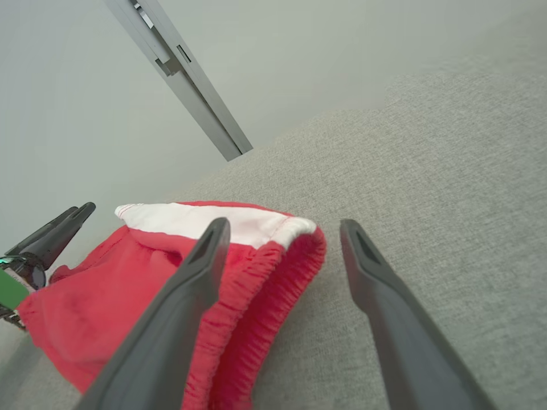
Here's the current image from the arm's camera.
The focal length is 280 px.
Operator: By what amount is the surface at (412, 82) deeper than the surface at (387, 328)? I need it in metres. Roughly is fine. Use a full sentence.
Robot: The offset in depth of the surface at (412, 82) relative to the surface at (387, 328) is 0.20 m.
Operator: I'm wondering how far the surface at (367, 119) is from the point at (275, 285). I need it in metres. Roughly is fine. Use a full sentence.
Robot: The distance of the point at (275, 285) from the surface at (367, 119) is about 0.19 m.
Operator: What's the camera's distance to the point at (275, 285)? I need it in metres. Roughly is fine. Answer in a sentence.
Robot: The distance between the camera and the point at (275, 285) comes out to 0.14 m.
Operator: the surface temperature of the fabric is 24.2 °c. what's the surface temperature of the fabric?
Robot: the fabric's surface temperature is 24.2 °c.
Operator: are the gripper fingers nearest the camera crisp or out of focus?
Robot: a bit out of focus
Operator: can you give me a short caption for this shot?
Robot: robot grippers handling a piece of cloth
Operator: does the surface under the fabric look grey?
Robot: yes, it does
